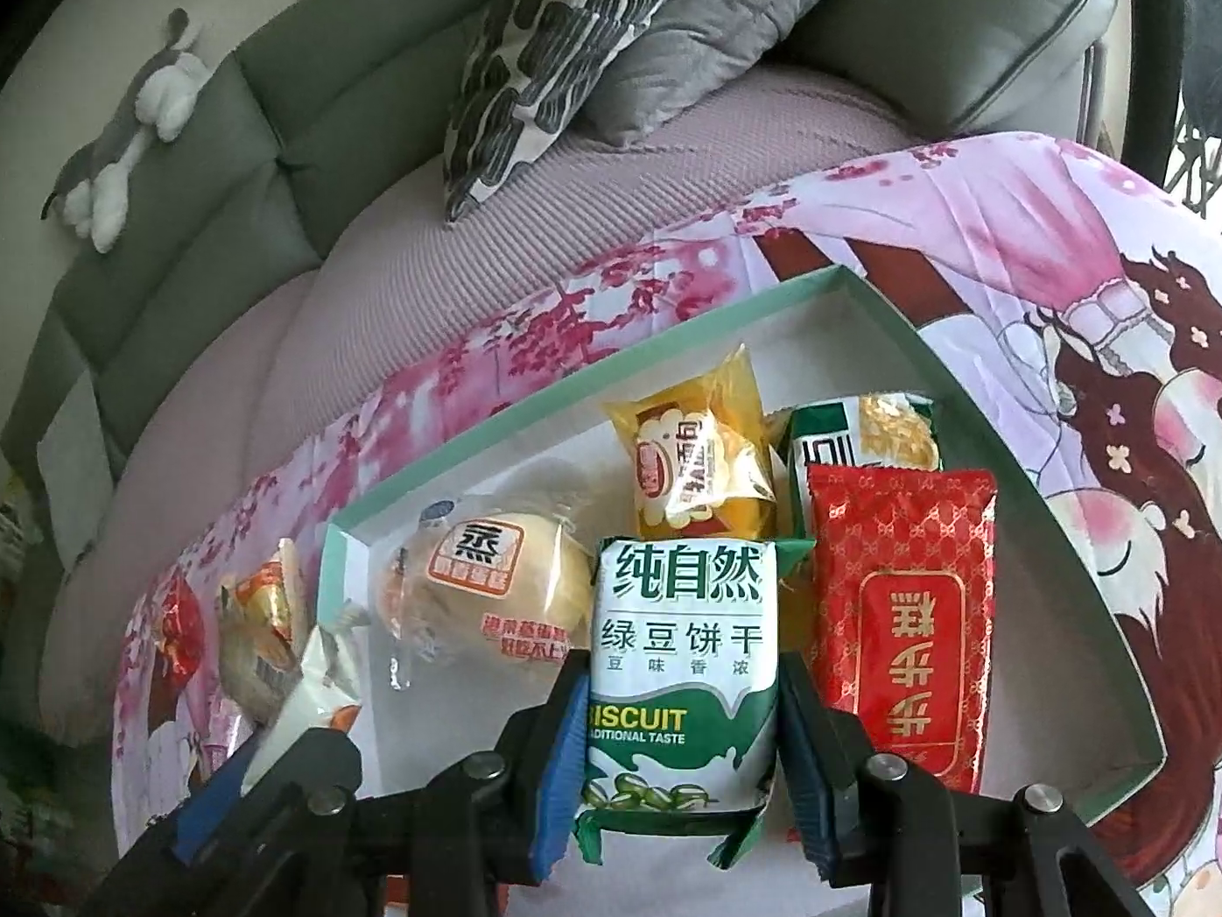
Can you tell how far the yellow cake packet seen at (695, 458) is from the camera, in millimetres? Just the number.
168
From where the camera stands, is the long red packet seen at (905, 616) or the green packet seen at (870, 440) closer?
long red packet
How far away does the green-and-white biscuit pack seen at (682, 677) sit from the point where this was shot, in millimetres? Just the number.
110
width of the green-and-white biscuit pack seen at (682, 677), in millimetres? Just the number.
39
